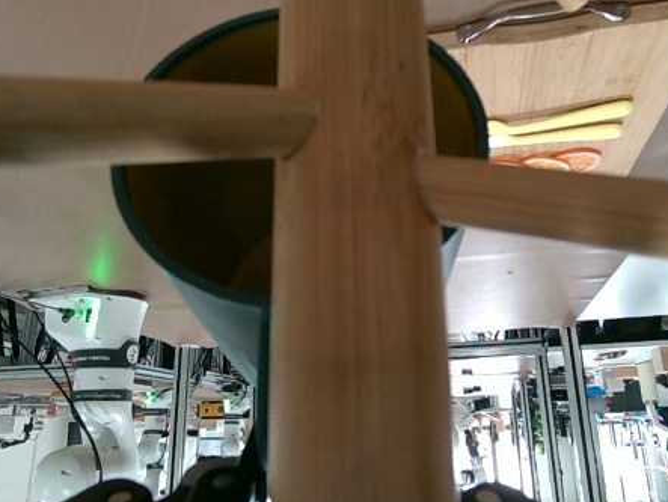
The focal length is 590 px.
<question>At which pixel can you see the cup, and how far away, in m?</question>
<answer>(195, 222), 0.155 m</answer>
<question>Can you estimate how far the surface at (487, 290) is from the surface at (49, 498)? Reply in plain English.</question>
<answer>Around 0.890 m, point to point.</answer>
<question>Give me the range from the camera to the surface at (189, 486). Reply in plain English.</question>
<answer>Its depth is about 0.122 m.</answer>
